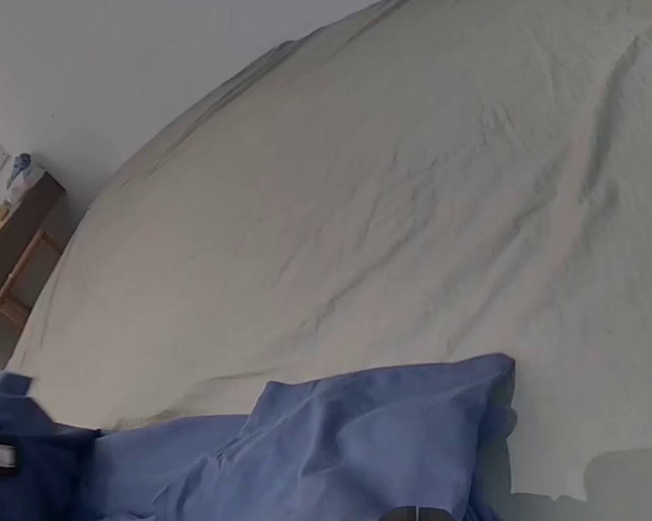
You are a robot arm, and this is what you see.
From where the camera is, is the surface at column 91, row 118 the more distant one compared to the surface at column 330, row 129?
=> yes
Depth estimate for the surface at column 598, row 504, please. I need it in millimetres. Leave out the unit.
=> 142
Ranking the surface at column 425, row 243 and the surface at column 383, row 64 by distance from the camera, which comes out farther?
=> surface at column 383, row 64
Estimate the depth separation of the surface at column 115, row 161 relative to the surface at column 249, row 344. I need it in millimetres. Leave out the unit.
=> 1316
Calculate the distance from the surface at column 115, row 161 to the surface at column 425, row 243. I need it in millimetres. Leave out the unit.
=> 1747
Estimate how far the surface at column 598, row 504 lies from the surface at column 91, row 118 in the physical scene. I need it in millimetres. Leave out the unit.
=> 1926
